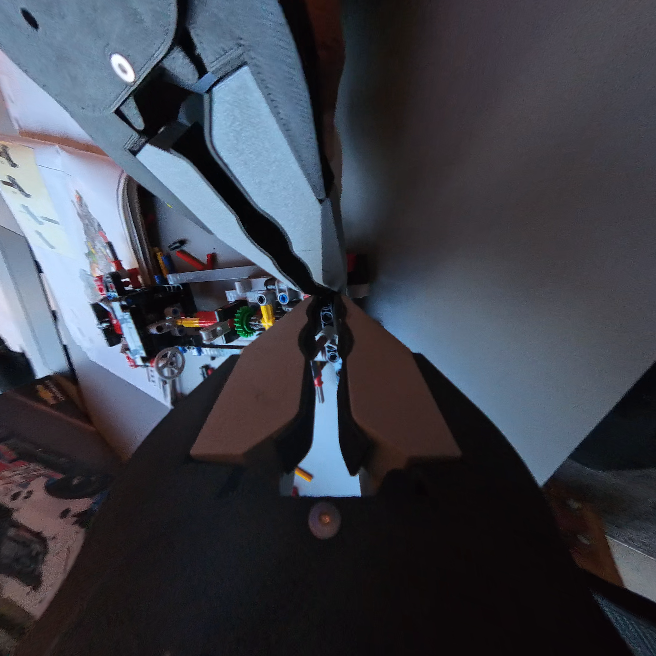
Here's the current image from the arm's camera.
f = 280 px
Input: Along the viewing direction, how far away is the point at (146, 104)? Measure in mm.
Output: Around 88 millimeters.
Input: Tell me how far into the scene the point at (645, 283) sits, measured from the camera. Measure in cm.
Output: Looks like 11.5 centimeters.
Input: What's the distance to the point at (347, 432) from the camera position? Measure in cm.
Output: It's roughly 7.4 centimeters from the lens.
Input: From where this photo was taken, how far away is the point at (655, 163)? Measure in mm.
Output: It's 102 millimeters away.
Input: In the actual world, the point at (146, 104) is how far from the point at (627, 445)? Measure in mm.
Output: I get 391 millimeters.
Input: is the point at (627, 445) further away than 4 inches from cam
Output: yes
